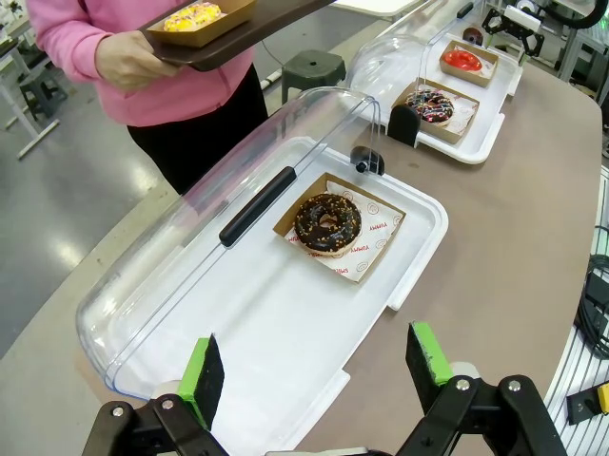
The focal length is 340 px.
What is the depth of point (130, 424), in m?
0.082
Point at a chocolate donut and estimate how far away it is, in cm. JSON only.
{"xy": [328, 220], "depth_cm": 48.2}
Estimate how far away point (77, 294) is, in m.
1.516
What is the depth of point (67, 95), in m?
2.653
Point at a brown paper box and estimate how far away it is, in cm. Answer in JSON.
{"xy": [491, 57], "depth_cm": 69.7}
